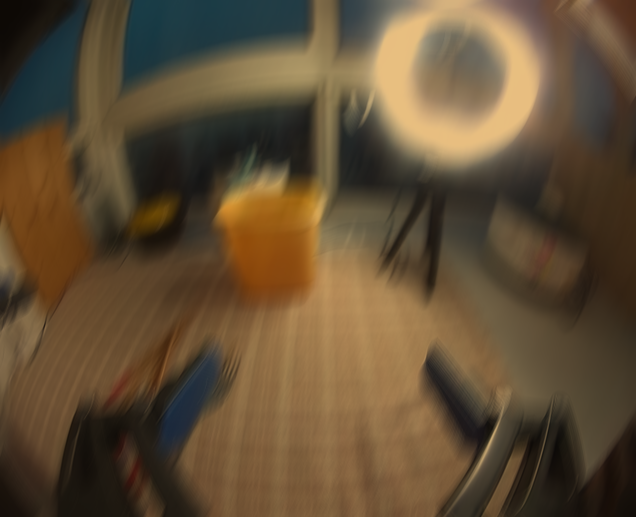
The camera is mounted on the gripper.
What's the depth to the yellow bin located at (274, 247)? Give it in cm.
Somewhere near 30.9 centimetres.
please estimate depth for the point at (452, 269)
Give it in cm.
The point at (452, 269) sits about 43.1 centimetres away.
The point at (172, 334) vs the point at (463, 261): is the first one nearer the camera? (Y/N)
Y
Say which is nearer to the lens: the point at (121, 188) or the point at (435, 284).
Looks like the point at (435, 284).
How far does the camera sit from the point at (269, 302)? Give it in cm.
I'd say 36.7 centimetres.
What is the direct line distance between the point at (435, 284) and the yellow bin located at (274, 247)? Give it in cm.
roughly 28.0 centimetres
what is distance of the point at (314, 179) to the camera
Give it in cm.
It's roughly 62.3 centimetres from the lens.
